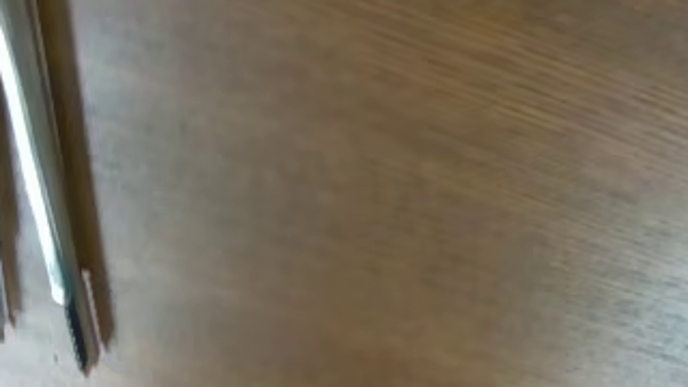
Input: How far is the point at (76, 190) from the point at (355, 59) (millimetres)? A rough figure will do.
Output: Around 110 mm
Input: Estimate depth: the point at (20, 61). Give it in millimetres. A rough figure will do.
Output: Around 210 mm
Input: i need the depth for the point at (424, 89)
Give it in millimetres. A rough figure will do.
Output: Around 190 mm
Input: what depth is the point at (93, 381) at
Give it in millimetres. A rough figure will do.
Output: Around 299 mm
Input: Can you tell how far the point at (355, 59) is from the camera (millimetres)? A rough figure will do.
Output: Around 189 mm
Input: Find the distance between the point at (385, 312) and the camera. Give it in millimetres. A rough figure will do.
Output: Around 239 mm
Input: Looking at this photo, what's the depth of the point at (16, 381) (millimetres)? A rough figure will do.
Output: Around 312 mm
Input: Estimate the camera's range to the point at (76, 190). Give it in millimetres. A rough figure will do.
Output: Around 237 mm
